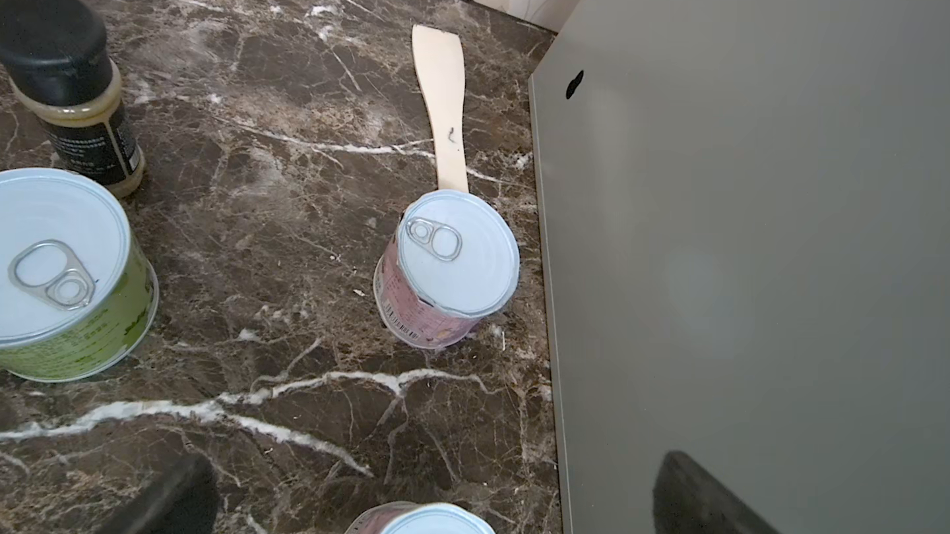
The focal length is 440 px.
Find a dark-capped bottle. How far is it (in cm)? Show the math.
Location: (72, 84)
Opposite edges: (34, 115), (113, 62)
Size in pixels = √((113 − 34)² + (115 − 62)²) = 95 px
Real size ≈ 4.0 cm
Depth = focal length × real size / size in pixels = 440 × 4.0 / 95 = 18.5 cm
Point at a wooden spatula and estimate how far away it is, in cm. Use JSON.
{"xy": [442, 106], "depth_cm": 38.4}
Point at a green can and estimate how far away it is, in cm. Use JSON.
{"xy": [24, 277], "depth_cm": 17.9}
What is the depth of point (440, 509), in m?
0.189
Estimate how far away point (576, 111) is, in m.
0.342
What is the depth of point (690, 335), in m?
0.207
